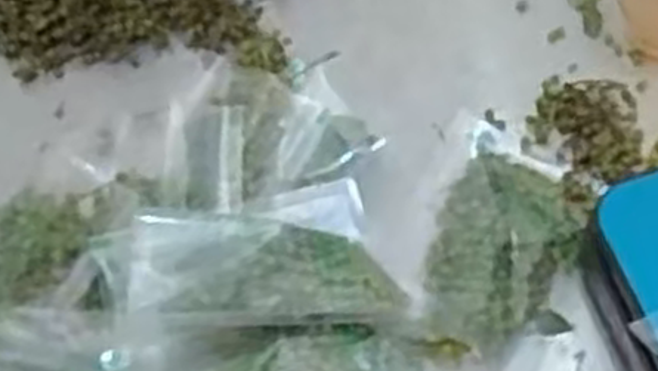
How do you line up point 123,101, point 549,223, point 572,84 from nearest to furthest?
point 549,223
point 572,84
point 123,101

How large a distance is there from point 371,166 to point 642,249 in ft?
0.57

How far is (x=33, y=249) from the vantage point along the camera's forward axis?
570 mm

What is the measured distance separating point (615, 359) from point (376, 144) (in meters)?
0.18

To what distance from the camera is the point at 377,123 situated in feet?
2.12

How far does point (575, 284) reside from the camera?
0.56 meters

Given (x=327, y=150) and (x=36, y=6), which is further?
(x=36, y=6)

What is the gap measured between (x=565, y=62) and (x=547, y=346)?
0.19 meters

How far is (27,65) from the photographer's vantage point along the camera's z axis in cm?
72.4

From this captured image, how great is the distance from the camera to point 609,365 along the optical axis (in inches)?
20.72

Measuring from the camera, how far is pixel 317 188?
23.95 inches

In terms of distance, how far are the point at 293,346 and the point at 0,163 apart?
23.7cm

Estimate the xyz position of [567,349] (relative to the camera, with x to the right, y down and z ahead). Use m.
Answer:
(0.110, 0.076, 0.538)

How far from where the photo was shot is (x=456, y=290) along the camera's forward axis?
0.54 metres

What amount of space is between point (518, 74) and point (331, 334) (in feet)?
0.66

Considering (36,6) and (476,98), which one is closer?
(476,98)

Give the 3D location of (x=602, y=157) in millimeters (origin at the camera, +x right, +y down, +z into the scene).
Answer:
(142, -14, 596)

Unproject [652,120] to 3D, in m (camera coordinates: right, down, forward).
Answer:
(0.174, -0.035, 0.616)

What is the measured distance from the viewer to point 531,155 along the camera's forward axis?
613mm

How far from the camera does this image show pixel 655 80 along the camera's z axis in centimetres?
63.2

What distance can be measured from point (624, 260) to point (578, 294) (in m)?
0.06

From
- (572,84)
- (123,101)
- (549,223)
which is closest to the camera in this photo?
(549,223)
